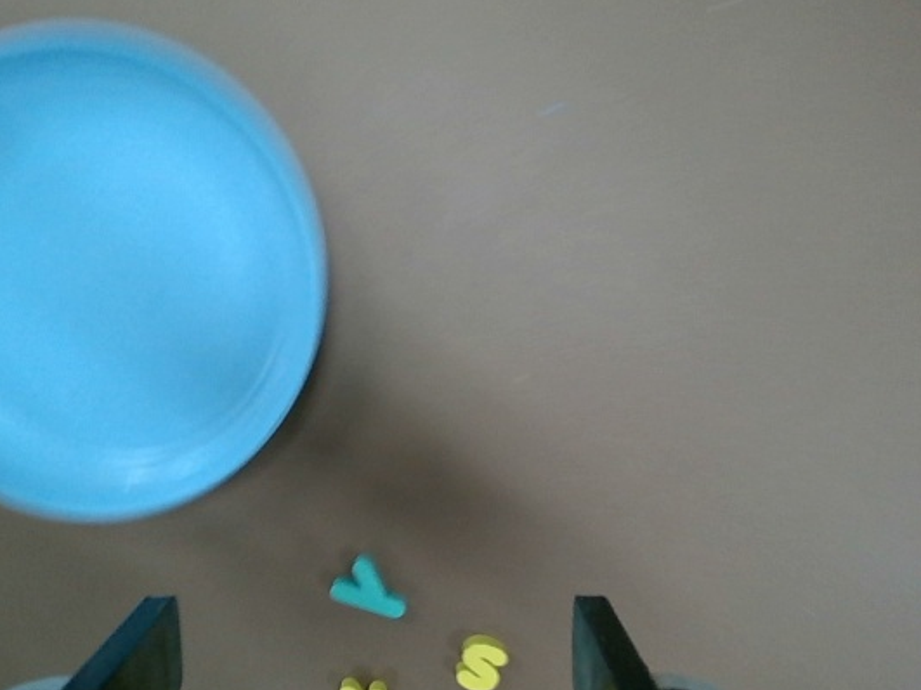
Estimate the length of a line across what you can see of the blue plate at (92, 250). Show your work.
Physical size ≈ 21.3 cm
Opposite edges: (92, 23), (92, 520)
Size in the image = 520 − 23 = 497 px
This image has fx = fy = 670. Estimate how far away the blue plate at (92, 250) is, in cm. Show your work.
Depth = focal length × physical size / size in the image = 670 × 21.3 / 497 = 28.7 cm
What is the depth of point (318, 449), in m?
0.305
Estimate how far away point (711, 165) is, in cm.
28.7
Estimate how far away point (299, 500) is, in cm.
30.8
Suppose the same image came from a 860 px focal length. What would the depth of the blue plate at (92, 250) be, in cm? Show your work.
Depth = focal length × physical size / size in the image = 860 × 21.3 / 497 = 36.9 cm
